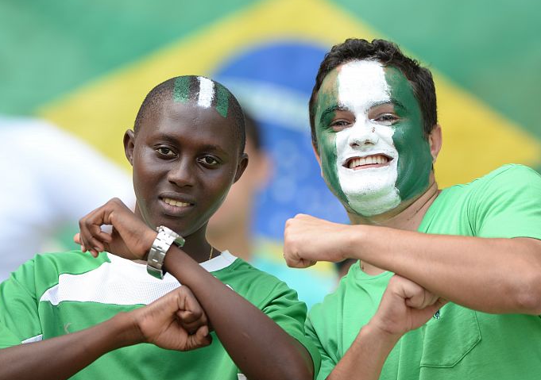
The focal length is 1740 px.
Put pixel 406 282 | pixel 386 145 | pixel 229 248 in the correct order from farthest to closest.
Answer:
pixel 229 248, pixel 386 145, pixel 406 282

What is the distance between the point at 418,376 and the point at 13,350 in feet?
3.90

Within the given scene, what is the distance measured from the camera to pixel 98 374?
4.50 metres

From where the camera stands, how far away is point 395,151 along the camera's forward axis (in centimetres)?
512

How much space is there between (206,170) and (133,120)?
426 cm

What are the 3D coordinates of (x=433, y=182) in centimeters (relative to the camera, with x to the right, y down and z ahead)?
(50, -2, 538)

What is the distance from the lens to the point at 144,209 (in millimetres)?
4842

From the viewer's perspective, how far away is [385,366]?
15.9 ft

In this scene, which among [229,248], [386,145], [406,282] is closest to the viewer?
[406,282]

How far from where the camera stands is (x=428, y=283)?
4.21m

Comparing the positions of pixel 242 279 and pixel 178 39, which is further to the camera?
pixel 178 39

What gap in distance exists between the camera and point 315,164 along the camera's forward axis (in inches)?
342

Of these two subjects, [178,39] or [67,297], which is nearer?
[67,297]

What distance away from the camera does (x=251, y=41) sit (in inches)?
355

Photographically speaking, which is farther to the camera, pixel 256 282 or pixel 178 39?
pixel 178 39

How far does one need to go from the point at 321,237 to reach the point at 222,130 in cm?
54

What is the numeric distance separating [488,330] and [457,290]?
532mm

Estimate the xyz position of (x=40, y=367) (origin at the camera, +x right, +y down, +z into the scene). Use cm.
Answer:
(-54, 41, 405)

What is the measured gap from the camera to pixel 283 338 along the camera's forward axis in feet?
13.6

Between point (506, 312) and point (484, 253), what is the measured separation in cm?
15

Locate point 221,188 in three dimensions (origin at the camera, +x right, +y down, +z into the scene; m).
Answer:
(-0.14, 0.00, 4.82)

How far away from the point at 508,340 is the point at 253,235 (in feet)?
13.9

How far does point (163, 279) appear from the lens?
15.7ft
